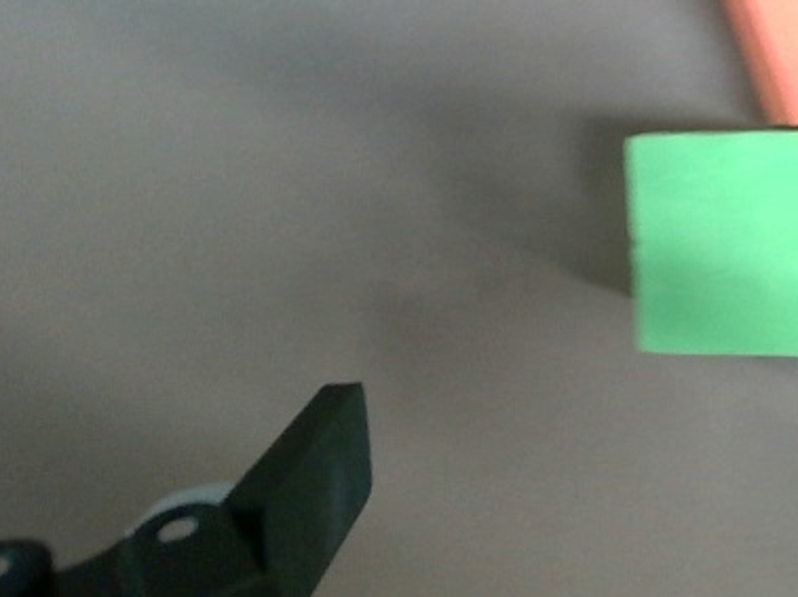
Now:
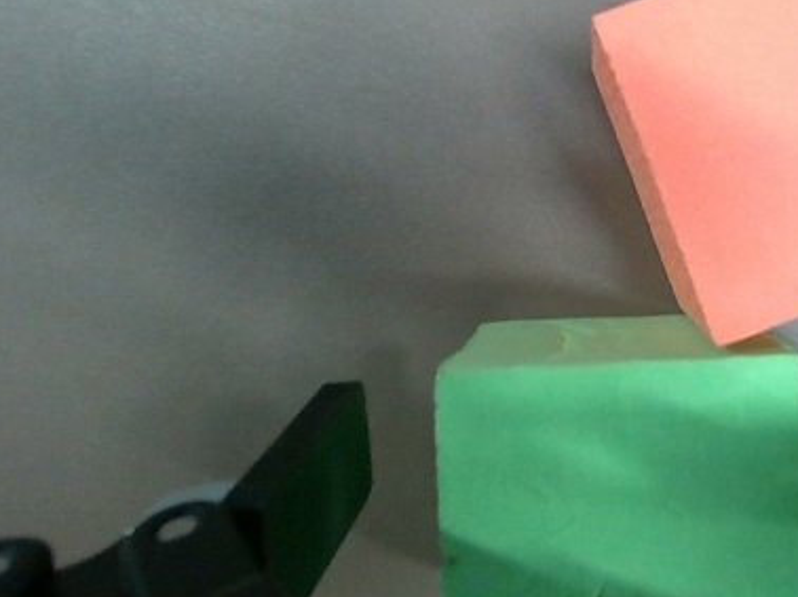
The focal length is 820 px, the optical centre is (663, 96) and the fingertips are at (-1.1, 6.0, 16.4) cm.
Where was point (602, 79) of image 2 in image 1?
out of view
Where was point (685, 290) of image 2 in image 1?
[773, 100]
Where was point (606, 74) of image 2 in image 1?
out of view
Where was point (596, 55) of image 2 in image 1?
out of view
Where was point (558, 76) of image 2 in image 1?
out of view
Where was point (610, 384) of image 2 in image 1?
[731, 145]
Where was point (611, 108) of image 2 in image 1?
out of view
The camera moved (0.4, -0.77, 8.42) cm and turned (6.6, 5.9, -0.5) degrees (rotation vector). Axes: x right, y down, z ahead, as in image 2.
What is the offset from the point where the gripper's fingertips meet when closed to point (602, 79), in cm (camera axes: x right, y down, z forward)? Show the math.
In image 1: out of view, so can't triangulate
Depth ≈ 16.7 cm
Right of the camera = (x − centre x) × depth ÷ focal length = (602 − 663) × 16.7 ÷ 820 = -1.2 cm
Down from the camera = (y − centre y) × depth ÷ focal length = (79 − 96) × 16.7 ÷ 820 = -0.3 cm
Offset = (right, down, depth) − fingertips = (-1.2, -0.3, 16.7) − (-1.1, 6.0, 16.4) = (-0.1, -6.3, 0.3) cm
If I closed now, would that point be between the fingertips? no
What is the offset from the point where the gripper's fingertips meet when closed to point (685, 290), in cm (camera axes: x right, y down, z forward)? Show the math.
In image 1: (773, 100)
Lens distortion: small
Without the rotation = (773, 100) rotated by (-6.6, -5.9, 0.5) degrees = (688, 195)
Parallax in y = 195 − 290 = -95 px
Pixels from centre = 195 − 96 = 99 px
Depth = (focal length × move down − pixels from centre × move ahead) ÷ parallax = (820 × (-0.77) − 99 × 8.42) ÷ (-95) = (-631.4 − 833.58) ÷ (-95) = -1464.98 ÷ (-95) = 15.4 cm
Right of the camera = (x − centre x) × depth ÷ focal length = (685 − 663) × 15.4 ÷ 820 = 0.4 cm
Down from the camera = (y − centre y) × depth ÷ focal length = (290 − 96) × 15.4 ÷ 820 = 3.6 cm
Offset = (right, down, depth) − fingertips = (0.4, 3.6, 15.4) − (-1.1, 6.0, 16.4) = (1.5, -2.4, -1.0) cm
If I closed now, would that point be between the fingertips? no
